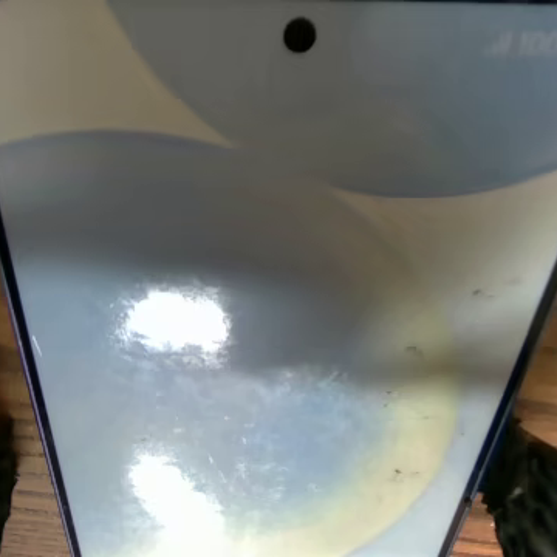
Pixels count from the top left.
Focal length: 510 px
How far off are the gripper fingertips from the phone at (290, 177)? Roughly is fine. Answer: 0.06m.
